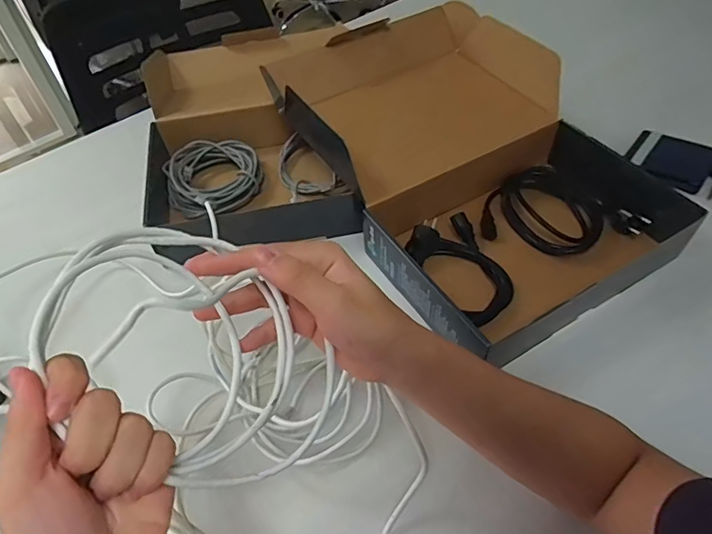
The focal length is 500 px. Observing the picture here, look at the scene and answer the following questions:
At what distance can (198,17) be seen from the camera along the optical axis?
1009 mm

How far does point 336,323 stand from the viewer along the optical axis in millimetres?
301

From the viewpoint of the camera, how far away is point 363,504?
0.461 m

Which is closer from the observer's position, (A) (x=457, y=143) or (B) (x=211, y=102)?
(A) (x=457, y=143)

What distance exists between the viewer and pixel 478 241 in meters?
0.678

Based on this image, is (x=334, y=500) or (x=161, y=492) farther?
(x=334, y=500)

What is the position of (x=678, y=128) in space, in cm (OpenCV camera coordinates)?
(117.8, -50.4, 186.1)

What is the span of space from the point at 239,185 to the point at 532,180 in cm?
41.7

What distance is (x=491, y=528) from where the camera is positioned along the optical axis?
46.2 centimetres

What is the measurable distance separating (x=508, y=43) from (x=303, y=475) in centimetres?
67.0

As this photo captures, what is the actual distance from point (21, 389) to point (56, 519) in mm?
62

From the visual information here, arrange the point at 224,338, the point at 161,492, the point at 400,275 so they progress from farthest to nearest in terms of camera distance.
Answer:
the point at 400,275
the point at 224,338
the point at 161,492

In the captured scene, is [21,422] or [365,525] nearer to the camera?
[21,422]

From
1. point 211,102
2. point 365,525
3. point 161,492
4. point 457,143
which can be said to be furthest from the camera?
point 211,102

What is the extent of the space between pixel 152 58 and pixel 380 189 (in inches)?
22.86

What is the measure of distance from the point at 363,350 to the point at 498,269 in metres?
0.363

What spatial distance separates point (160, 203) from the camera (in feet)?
2.435

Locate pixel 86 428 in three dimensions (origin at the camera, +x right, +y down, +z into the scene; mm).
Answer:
(-130, 78, 239)

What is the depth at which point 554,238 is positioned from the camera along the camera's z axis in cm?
66.4

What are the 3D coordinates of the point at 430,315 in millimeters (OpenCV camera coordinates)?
(85, 55, 572)

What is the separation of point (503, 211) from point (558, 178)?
103mm

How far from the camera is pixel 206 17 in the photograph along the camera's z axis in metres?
1.013

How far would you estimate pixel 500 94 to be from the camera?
75.7cm
